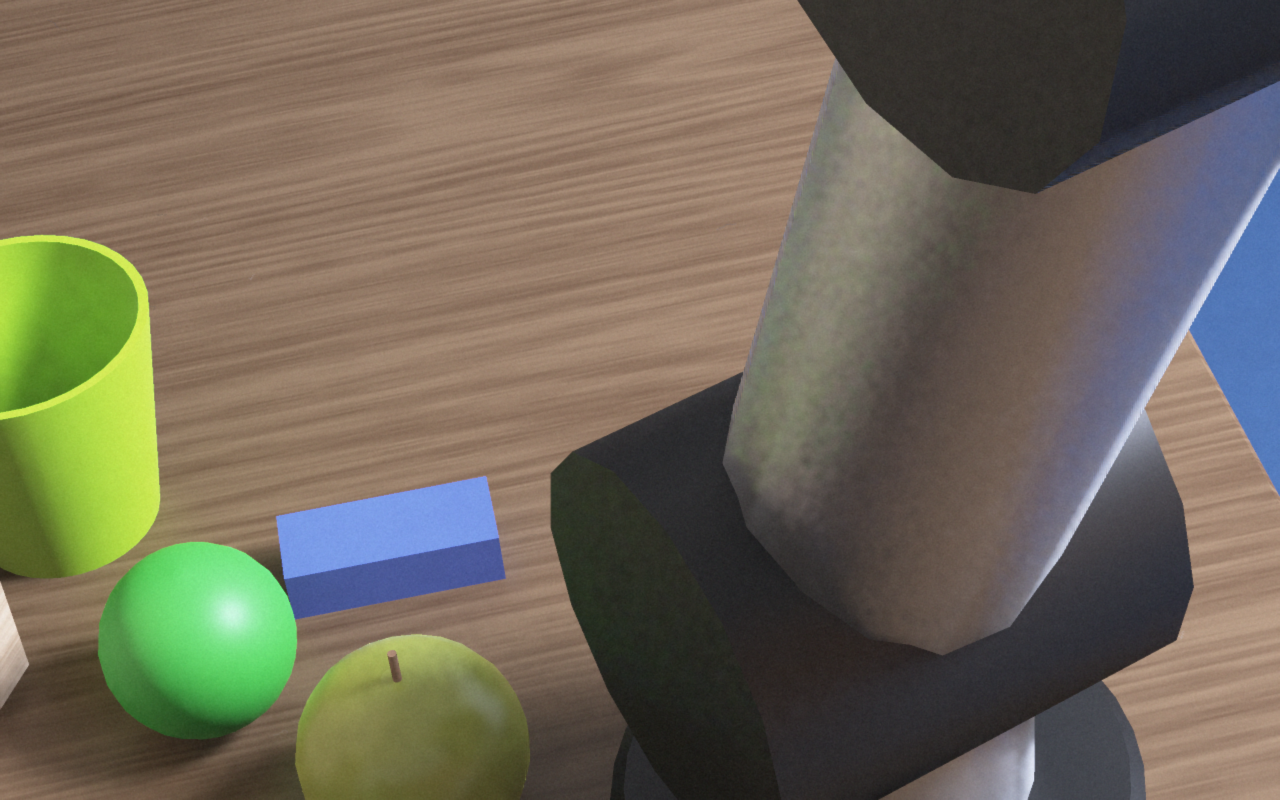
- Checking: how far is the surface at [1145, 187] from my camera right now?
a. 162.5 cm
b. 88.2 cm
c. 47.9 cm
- c
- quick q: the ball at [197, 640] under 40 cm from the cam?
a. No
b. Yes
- a
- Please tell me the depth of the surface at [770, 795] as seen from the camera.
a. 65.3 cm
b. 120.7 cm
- a
